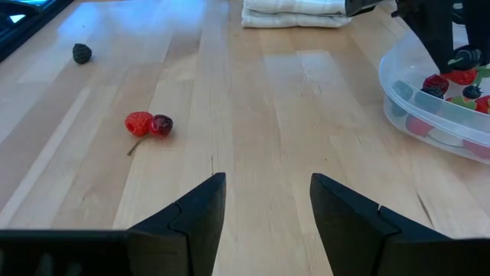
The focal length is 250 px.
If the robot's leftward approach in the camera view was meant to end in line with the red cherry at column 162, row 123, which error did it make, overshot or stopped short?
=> stopped short
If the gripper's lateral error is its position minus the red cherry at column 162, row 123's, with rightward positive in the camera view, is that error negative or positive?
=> positive
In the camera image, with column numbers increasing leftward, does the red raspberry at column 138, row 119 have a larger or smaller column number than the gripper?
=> larger
